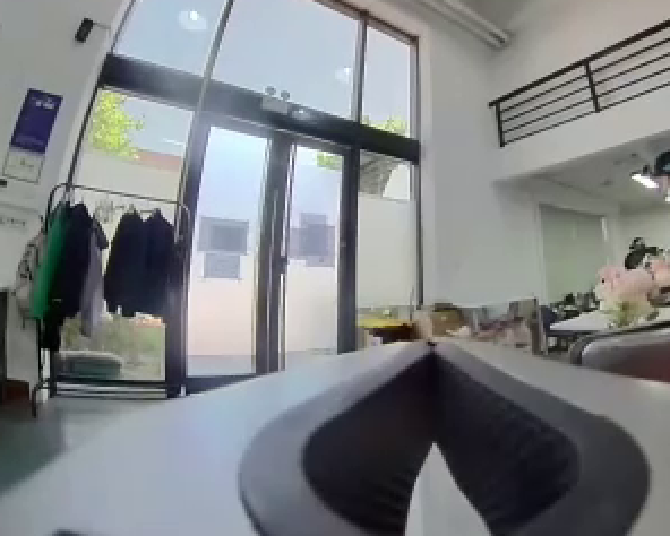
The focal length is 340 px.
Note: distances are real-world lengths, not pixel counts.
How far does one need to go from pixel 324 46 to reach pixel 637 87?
12.436ft

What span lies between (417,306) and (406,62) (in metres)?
3.293

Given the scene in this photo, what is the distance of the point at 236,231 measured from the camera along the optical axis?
3198 mm

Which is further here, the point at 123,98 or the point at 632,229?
the point at 632,229

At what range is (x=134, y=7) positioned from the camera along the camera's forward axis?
2544 mm

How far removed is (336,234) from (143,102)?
7.369 feet

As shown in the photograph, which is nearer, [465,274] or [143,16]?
[143,16]

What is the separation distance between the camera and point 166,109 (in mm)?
2853

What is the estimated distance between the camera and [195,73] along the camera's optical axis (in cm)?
291.4

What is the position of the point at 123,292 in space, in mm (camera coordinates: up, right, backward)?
(-238, -1549, -2480)

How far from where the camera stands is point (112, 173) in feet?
8.833

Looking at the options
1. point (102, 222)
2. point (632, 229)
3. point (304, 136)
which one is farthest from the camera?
point (632, 229)

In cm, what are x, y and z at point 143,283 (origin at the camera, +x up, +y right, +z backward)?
(-16.4, -142.1, -254.3)

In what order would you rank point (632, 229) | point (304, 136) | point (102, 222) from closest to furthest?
point (102, 222) < point (304, 136) < point (632, 229)

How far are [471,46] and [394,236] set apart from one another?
3.307m

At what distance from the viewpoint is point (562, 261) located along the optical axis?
5182 mm

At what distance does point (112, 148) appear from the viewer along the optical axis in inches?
105.12

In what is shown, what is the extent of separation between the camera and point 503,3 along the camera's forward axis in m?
3.877

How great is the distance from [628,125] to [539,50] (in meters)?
1.855

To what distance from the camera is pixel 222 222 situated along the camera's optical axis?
123.75 inches

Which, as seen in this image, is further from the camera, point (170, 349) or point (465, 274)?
point (465, 274)

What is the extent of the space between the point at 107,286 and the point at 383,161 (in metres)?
3.015

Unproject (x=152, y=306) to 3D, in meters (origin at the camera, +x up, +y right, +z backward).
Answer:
(-0.326, -1.356, -2.575)
